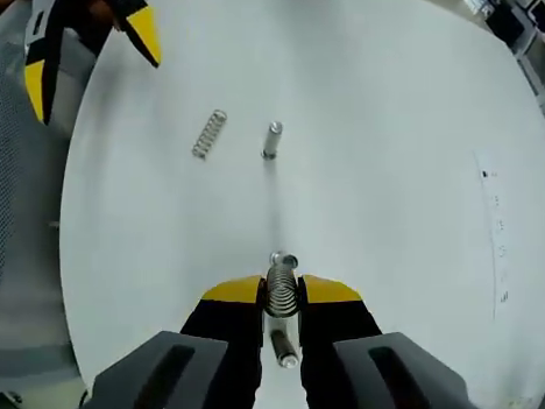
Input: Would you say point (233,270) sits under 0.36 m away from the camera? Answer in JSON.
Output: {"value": true}
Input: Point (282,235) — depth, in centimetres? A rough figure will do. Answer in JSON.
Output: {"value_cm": 23}
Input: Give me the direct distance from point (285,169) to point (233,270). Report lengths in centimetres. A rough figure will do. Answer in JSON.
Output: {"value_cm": 11}
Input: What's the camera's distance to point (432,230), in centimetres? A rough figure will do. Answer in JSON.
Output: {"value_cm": 25}
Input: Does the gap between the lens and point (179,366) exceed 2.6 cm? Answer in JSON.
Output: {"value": true}
